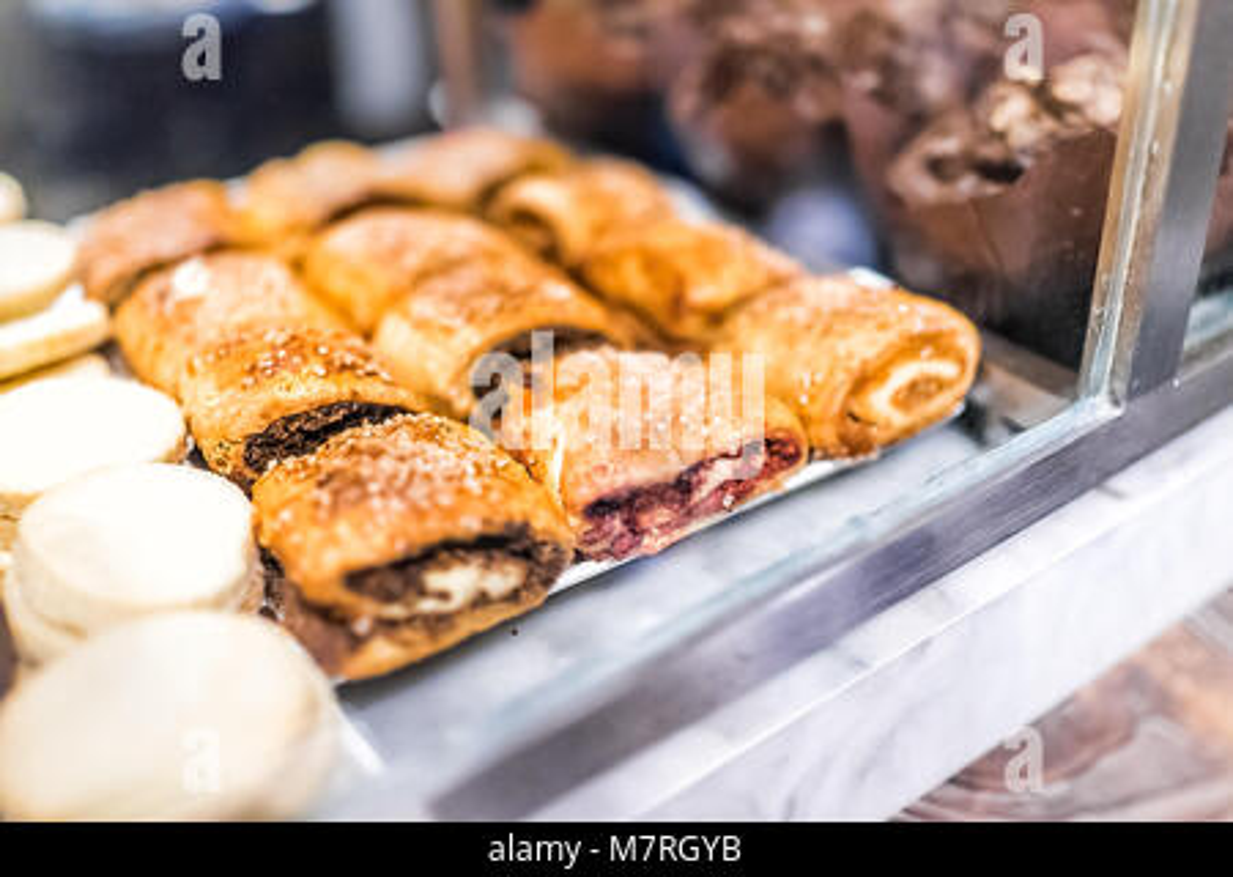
> Depth estimate for the rugelach pastry located at [404, 541], please. Report lengths in centimetres.
42.6
> Estimate how far from the lens the chocolate muffin located at [1012, 201] is. Report lengths in centimetres.
51.9
> Tell me how far into the scene the white round cookie located at [135, 546] sits, measured from the camera. Report lengths in centimetres.
42.6
> What's the straight distance from the white round cookie located at [135, 546] over to the chocolate muffin located at [1012, 201], in centimetres?
25.9
> Which one is less deep in the scene, the point at [1067, 20] or the point at [779, 116]?
point at [1067, 20]
> Compare the point at [584, 239] with the point at [790, 341]: which one is closer to the camera?
point at [790, 341]
> Between the point at [790, 341] and the rugelach pastry located at [404, 541], what's the distance, in centimetres?
15.2
